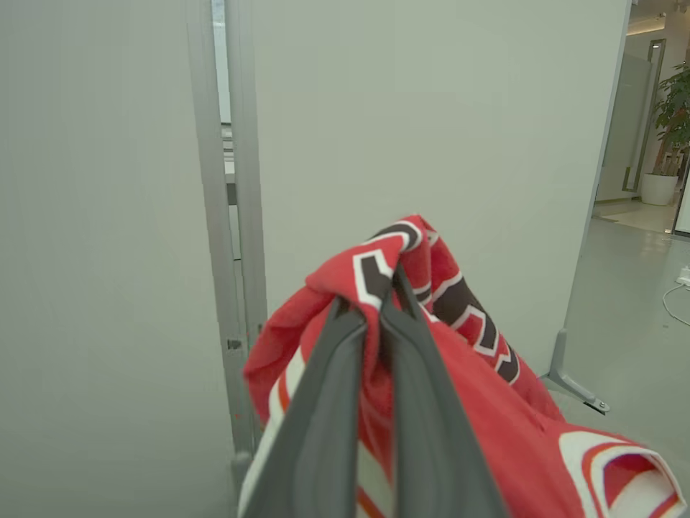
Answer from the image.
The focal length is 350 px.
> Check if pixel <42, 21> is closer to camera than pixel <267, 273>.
yes
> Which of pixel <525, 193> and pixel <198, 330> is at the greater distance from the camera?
pixel <525, 193>
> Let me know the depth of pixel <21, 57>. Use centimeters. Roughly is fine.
39 cm
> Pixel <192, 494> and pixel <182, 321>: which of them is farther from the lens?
pixel <192, 494>
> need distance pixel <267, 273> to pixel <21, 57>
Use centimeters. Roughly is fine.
41 cm
